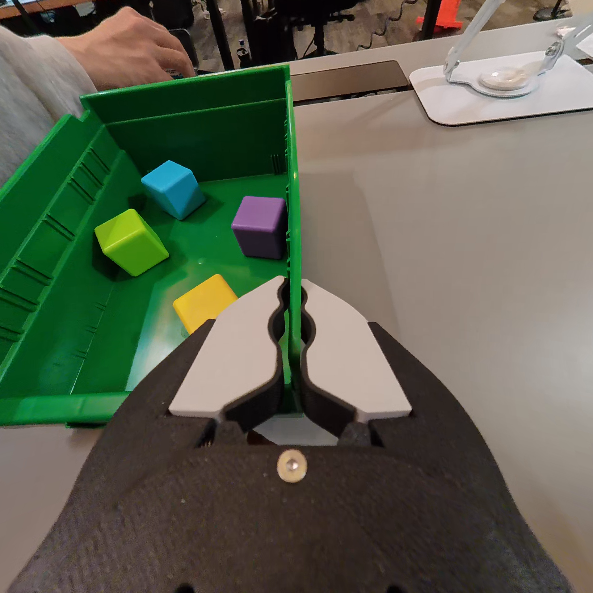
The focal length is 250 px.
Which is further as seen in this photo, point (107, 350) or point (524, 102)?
point (524, 102)

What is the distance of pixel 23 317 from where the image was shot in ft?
0.598

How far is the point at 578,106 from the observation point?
310mm

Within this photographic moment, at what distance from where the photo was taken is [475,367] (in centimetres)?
18.2

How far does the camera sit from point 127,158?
0.289 m

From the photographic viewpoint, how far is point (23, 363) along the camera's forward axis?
0.177 meters

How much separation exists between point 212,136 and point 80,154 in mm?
126

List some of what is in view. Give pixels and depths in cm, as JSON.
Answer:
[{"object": "blue cube", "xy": [173, 187], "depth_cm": 26.0}, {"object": "purple cube", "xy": [260, 226], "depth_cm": 21.4}, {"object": "lime cube", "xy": [130, 240], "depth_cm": 22.7}, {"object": "green bin", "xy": [293, 179], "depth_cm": 15.4}, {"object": "yellow cube", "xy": [203, 301], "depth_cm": 18.5}]

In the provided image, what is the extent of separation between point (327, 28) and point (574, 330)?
3.596m

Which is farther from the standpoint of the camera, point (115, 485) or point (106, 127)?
point (106, 127)

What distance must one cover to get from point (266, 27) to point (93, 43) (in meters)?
2.039

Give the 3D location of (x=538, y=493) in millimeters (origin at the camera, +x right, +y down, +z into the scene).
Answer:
(141, 114, 145)

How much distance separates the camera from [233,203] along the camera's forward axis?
11.56 inches

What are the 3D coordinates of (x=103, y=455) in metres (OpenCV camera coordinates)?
(-0.043, 0.035, 0.055)

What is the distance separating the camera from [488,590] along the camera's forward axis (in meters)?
0.036

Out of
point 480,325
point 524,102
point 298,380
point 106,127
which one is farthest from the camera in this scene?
point 524,102

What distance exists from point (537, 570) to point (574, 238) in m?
0.296

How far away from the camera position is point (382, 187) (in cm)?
28.6
